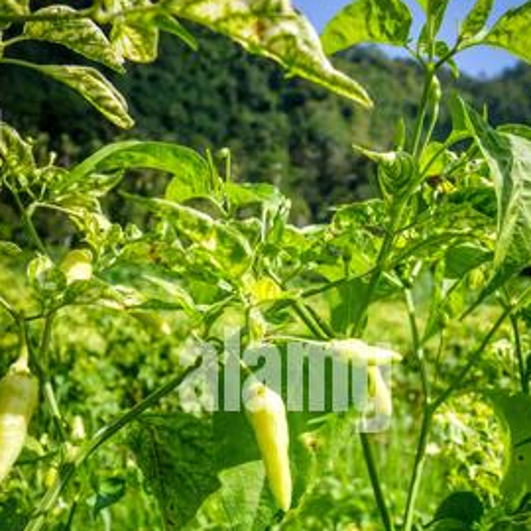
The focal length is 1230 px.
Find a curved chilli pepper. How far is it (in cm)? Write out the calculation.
Location: (272, 437)
Endpoints: (258, 382), (286, 510)
Size in pixels = sqrt((286 - 258)^2 + (510 - 382)^2) = 131 px
Actual size: about 5.2 cm
Distance from the camera = focal length * actual size / size in pixels = 1230 * 5.2 / 131 = 48.8 cm
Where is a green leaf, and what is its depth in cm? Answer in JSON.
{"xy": [260, 26], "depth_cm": 41.5}
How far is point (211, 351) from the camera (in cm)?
52.8
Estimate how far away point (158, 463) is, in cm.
57.9
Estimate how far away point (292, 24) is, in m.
0.41
